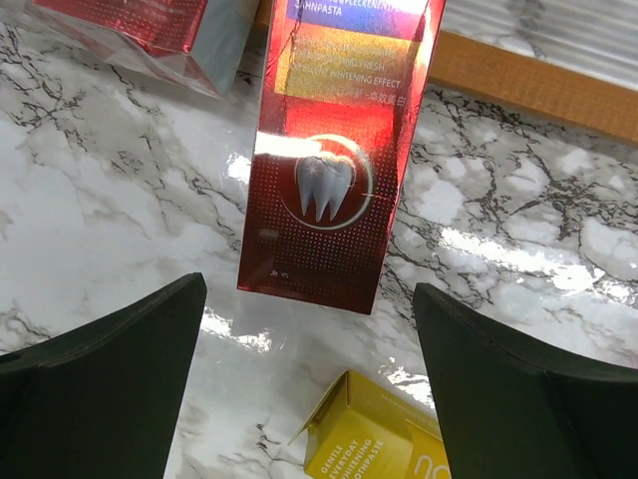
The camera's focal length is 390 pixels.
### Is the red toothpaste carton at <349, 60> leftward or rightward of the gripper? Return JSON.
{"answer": "right"}

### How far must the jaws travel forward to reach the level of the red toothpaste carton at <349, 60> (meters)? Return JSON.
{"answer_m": 0.048}

